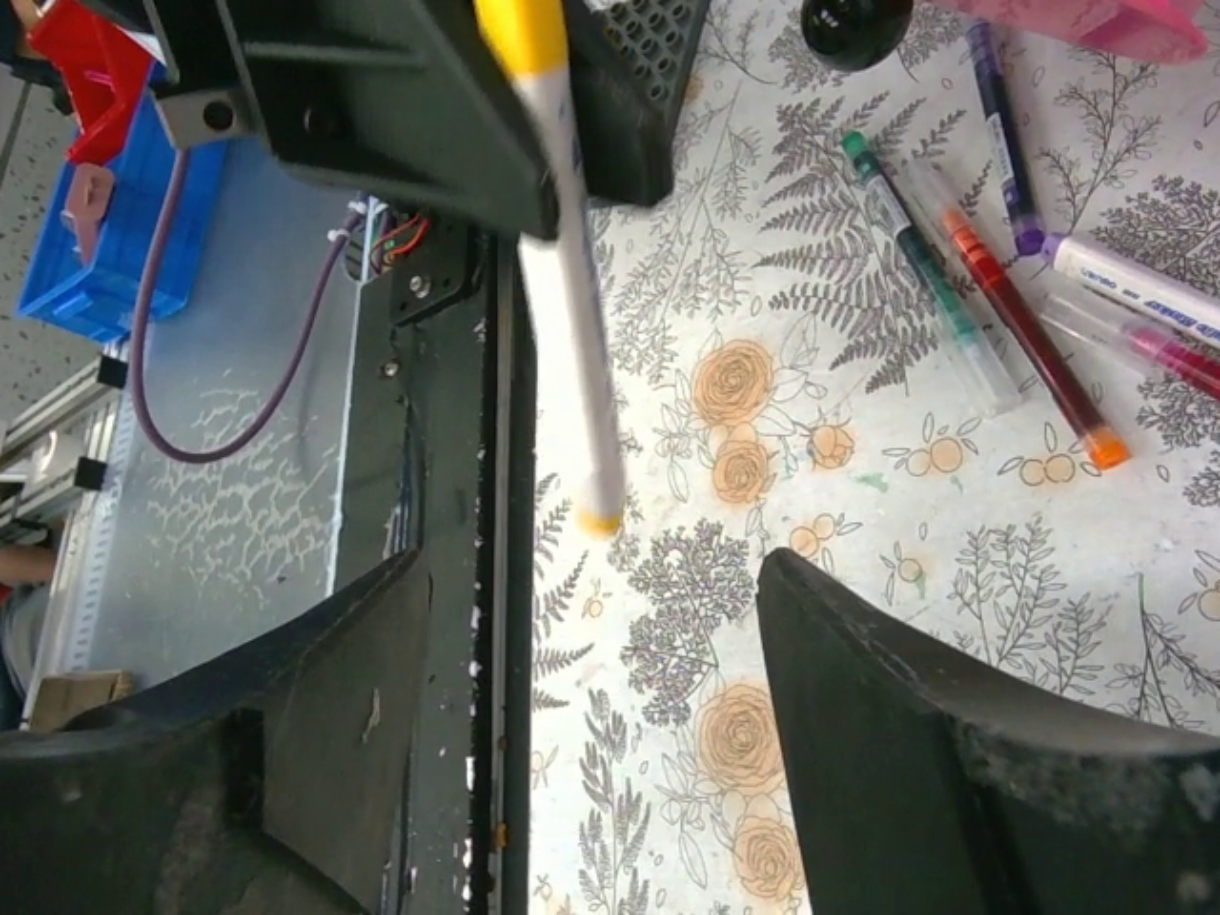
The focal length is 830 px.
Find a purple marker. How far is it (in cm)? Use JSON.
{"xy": [996, 138], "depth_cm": 31.0}
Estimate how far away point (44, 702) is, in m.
0.673
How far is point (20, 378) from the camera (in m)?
1.977
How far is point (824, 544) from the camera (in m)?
0.312
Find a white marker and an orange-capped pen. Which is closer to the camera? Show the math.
White marker: pixel (525, 56), depth ≈ 12.5 cm
Orange-capped pen: pixel (1108, 452), depth ≈ 25.5 cm
Comparison: 12.5 < 25.5
Answer: white marker
